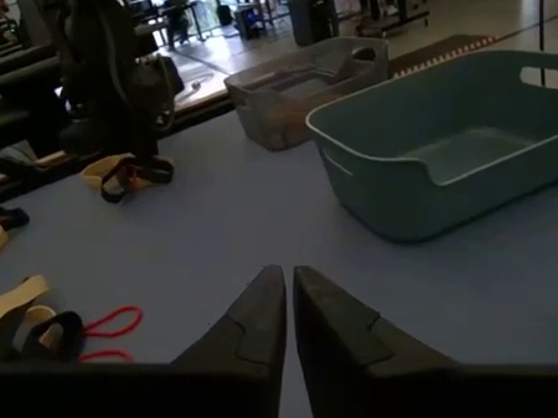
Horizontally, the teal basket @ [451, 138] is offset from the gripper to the right.
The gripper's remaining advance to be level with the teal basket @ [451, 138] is 12 inches.
